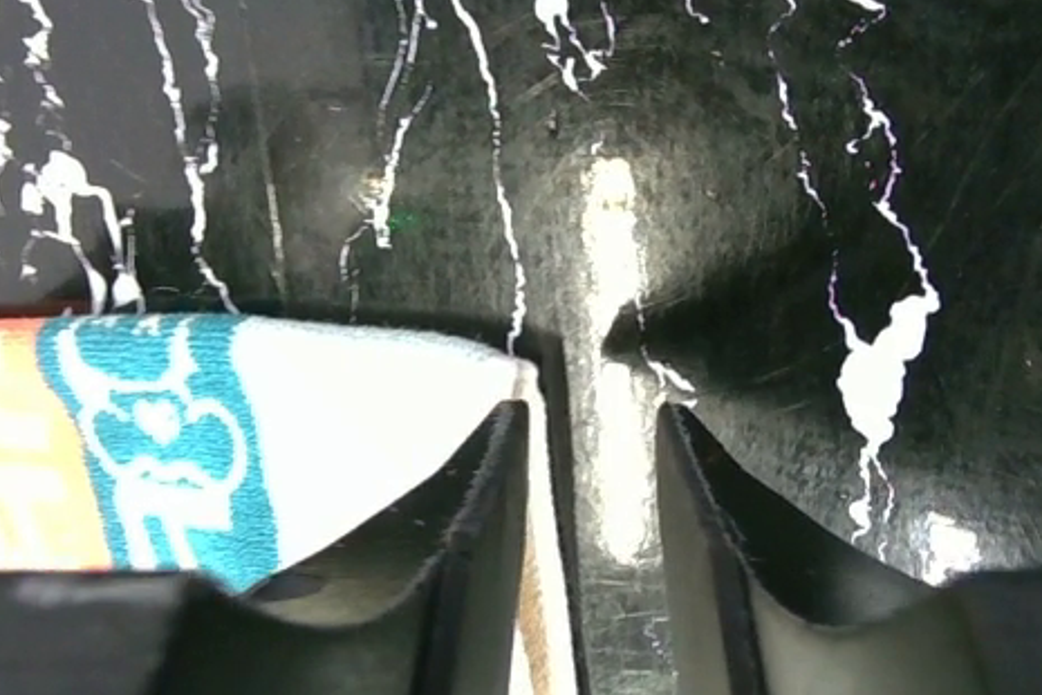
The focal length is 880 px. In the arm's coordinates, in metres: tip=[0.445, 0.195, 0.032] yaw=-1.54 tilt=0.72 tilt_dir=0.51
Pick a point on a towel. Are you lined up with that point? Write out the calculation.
Towel: at (106, 440)
Where the gripper would land if lowered vertically: (631, 387)
Error right in the picture ~ -0.135 m
Error up in the picture ~ -0.027 m
Picture right, in the arm's axes = (cos(yaw), sin(yaw)) = (cos(-1.54), sin(-1.54)) = (0.031, -1.000)
Picture up, in the arm's axes = (-sin(yaw), cos(yaw)) = (1.000, 0.031)
Move = error right * picture right + error up * picture up = -0.135 * (0.031, -1.000) + (-0.027) * (1.000, 0.031) = (-0.031, 0.134) m
Goal = tip + move = (0.445, 0.195) + (-0.031, 0.134) = (0.414, 0.329) m
Length of the move = sqrt((-0.031)**2 + 0.134**2) = 0.138 m
Lined up (within 0.02 m)? 0.138 >= 0.02, so no
